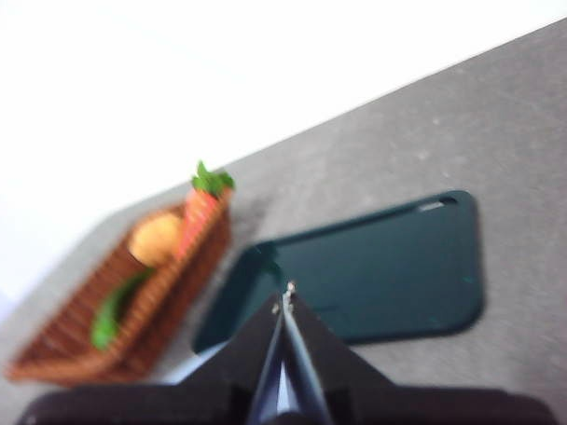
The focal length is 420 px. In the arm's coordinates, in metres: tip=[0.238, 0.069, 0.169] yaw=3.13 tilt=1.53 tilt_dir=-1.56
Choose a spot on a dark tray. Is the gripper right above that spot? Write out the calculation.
Dark tray: pixel (389, 274)
Going straight down, the gripper lands: below the image
Offset right in the image ≈ 0.032 m
Offset up in the image ≈ 0.190 m
Image right, in the arm's axes = (cos(yaw), sin(yaw)) = (cos(3.13), sin(3.13)) = (-1.000, 0.012)
Image up, in the arm's axes = (-sin(yaw), cos(yaw)) = (-0.012, -1.000)
Move = offset right · image right + offset up · image up = 0.032 · (-1.000, 0.012) + 0.190 · (-0.012, -1.000) = (-0.034, -0.190) m
New position = tip + move = (0.238, 0.069) + (-0.034, -0.190) = (0.204, -0.121) m
Distance to move = √((-0.034)² + (-0.190)²) = 0.193 m
Lined up (within 0.02 m)? 0.193 ≥ 0.02, so no
